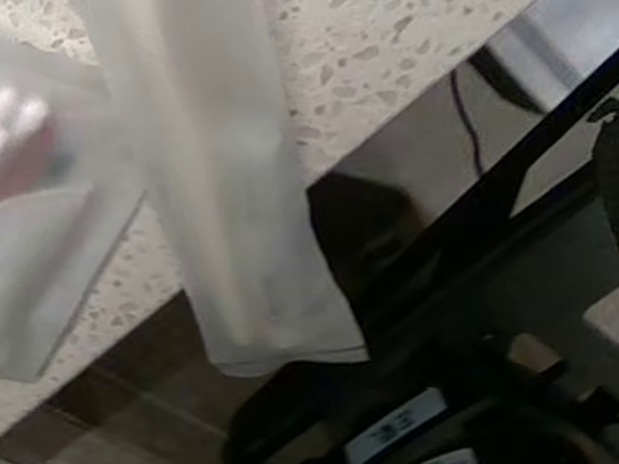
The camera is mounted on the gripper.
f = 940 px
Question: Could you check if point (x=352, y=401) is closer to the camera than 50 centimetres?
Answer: Yes.

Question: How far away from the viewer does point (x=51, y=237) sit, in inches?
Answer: 8.6 inches.

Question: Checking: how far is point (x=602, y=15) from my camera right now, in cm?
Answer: 29.4 centimetres.

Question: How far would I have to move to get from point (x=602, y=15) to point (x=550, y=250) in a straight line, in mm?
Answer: 73 millimetres.

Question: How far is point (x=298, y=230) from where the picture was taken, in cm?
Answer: 22.8 centimetres.

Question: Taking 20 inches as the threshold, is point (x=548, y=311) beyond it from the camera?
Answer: No.

